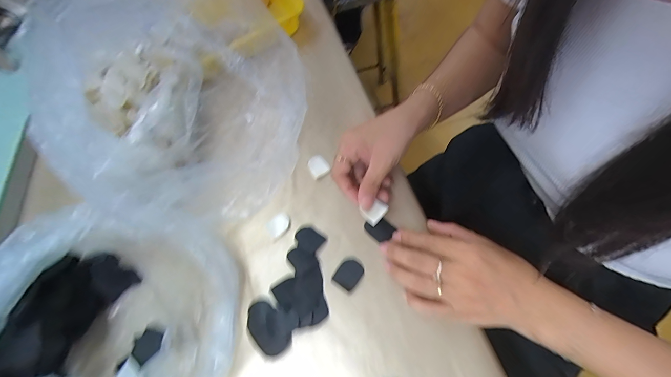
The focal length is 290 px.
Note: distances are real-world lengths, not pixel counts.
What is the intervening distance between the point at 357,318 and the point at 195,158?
0.289 m

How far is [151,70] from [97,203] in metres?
0.222

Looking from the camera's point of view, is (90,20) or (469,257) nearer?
(469,257)

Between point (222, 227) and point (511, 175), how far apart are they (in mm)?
365

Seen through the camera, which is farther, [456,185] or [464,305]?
[456,185]

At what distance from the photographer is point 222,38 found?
0.434m

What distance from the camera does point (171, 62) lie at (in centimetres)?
43.7

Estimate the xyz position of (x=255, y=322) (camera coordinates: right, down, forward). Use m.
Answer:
(-0.082, 0.137, 0.298)

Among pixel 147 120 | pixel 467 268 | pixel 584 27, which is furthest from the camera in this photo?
pixel 147 120

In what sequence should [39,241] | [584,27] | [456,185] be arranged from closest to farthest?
[584,27] < [39,241] < [456,185]

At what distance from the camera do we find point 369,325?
11.35 inches

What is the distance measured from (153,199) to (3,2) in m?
0.643

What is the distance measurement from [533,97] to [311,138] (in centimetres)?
26.0

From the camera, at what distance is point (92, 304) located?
318 millimetres

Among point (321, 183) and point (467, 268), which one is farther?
point (321, 183)

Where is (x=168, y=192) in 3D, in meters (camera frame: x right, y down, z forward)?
(-0.186, 0.005, 0.324)

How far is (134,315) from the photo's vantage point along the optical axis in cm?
31.8

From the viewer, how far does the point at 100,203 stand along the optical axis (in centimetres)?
31.2

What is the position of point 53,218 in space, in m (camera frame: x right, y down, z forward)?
(-0.294, 0.031, 0.303)

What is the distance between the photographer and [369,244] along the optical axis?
12.82 inches

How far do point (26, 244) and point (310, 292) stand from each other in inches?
11.02

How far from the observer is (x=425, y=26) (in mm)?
2016

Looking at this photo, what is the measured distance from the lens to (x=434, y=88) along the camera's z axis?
32.7cm
